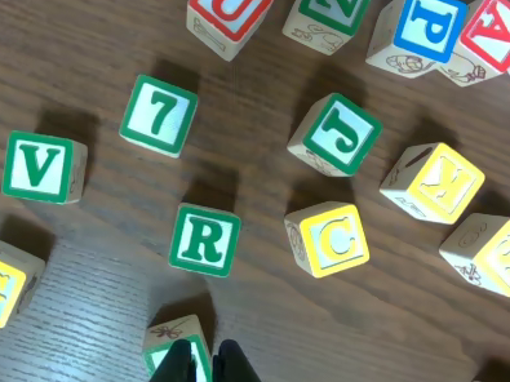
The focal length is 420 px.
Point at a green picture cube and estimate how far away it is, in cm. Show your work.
Location: (44, 174)
Opposite edges: (6, 162), (84, 175)
Span in the image = sqrt((84 - 6)^2 + (175 - 162)^2) = 79 px
Physical span: about 3.5 cm
Distance from the camera = focal length * physical span / span in the image = 420 * 3.5 / 79 = 18.6 cm
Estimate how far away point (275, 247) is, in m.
0.232
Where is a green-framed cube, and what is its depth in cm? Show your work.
Location: (155, 125)
Opposite edges: (127, 105), (189, 127)
Span in the image = sqrt((189 - 127)^2 + (127 - 105)^2) = 66 px
Physical span: about 3.0 cm
Distance from the camera = focal length * physical span / span in the image = 420 * 3.0 / 66 = 19.1 cm
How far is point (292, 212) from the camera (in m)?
0.230
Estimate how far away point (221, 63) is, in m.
0.222
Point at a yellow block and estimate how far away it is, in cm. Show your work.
Location: (336, 248)
Opposite edges: (326, 211), (342, 270)
Span in the image = sqrt((342 - 326)^2 + (270 - 211)^2) = 61 px
Physical span: about 3.0 cm
Distance from the camera = focal length * physical span / span in the image = 420 * 3.0 / 61 = 20.7 cm
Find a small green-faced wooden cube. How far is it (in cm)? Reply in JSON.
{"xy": [181, 329], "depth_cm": 21.5}
